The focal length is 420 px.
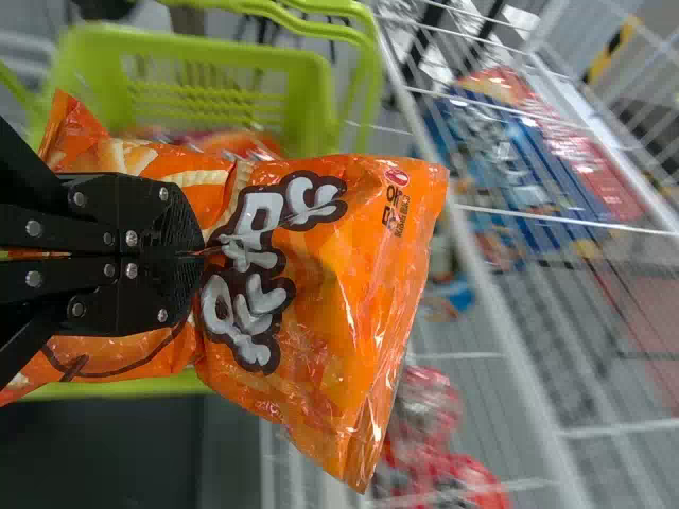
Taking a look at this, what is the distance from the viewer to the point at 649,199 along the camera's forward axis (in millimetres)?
424

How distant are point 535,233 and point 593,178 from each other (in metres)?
0.096

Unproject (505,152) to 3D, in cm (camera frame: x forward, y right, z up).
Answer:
(48.7, 18.9, 11.7)

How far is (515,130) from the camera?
0.496 m

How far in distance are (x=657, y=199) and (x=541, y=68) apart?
25.2 cm

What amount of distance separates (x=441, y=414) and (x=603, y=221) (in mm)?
324

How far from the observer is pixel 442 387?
1.948 ft

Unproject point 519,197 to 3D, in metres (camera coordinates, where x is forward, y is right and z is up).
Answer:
(0.460, 0.193, 0.060)

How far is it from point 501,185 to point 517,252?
0.080m

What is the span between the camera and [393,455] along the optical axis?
0.594 metres

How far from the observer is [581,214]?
43.9 centimetres

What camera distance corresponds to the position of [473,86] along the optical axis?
0.536 metres

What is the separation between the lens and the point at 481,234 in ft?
1.593

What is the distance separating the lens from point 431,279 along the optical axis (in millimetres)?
532

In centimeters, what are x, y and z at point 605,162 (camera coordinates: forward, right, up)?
(46.7, 29.4, 10.1)

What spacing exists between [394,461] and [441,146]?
17.50 inches

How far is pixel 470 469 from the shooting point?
1.743ft

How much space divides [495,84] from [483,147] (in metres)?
0.099
